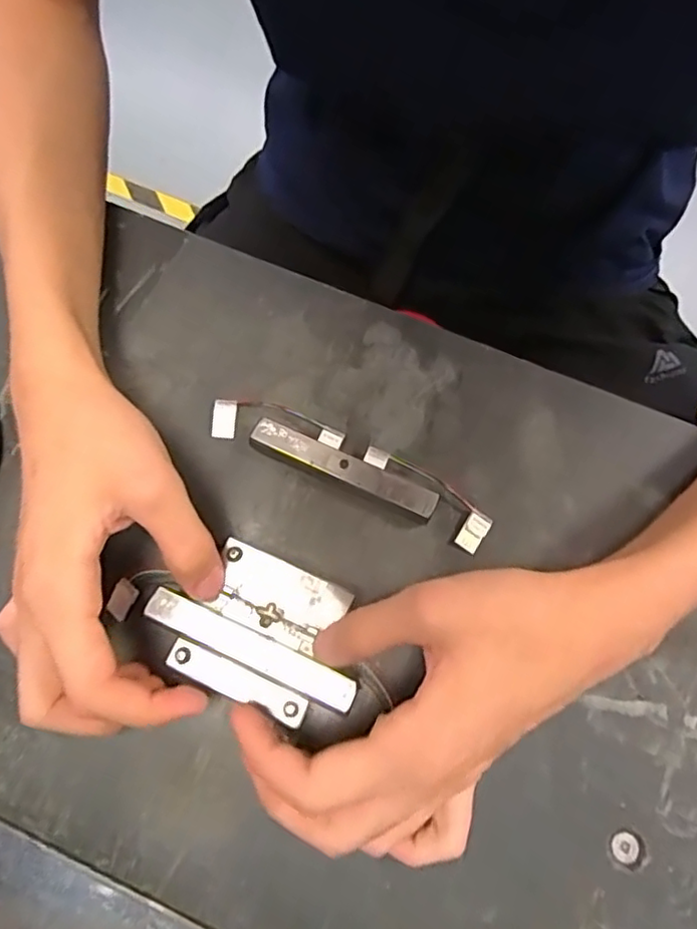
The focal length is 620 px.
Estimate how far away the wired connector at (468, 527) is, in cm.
31.6
